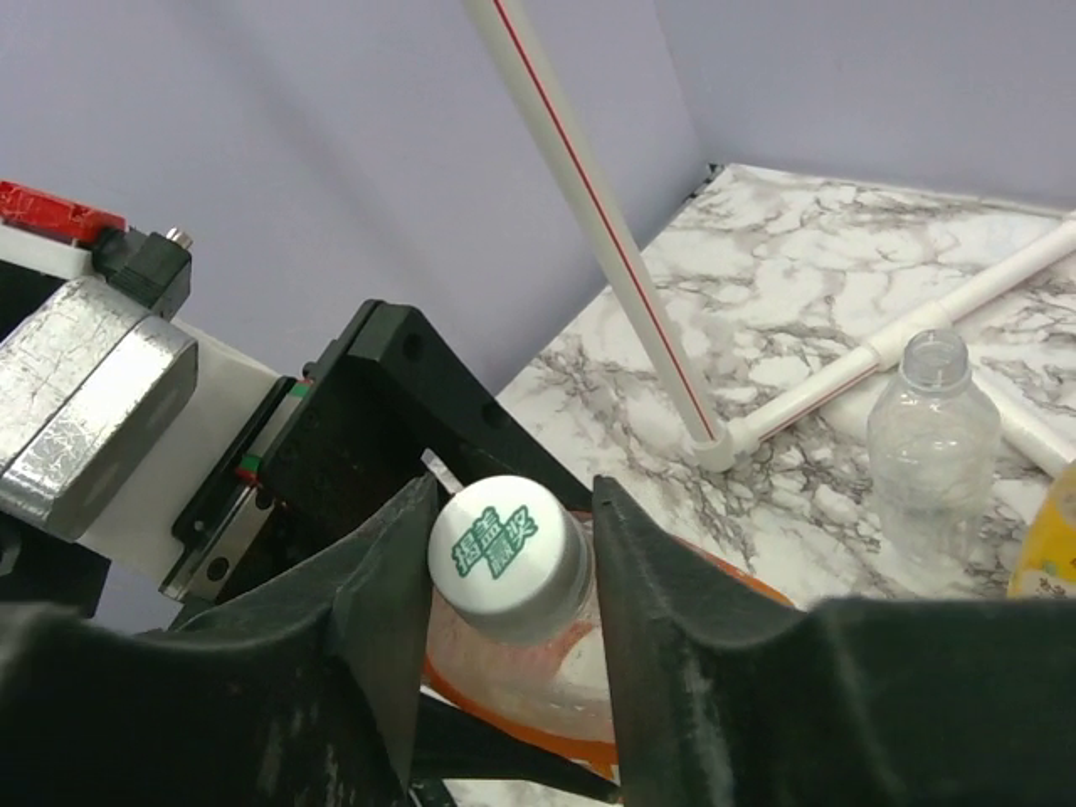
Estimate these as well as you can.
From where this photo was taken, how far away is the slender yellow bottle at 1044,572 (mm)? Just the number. 308
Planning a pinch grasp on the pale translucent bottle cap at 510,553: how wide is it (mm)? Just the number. 33
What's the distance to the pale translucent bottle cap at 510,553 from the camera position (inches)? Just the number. 4.9
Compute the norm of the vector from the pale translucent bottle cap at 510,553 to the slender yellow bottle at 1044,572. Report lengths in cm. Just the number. 31.0
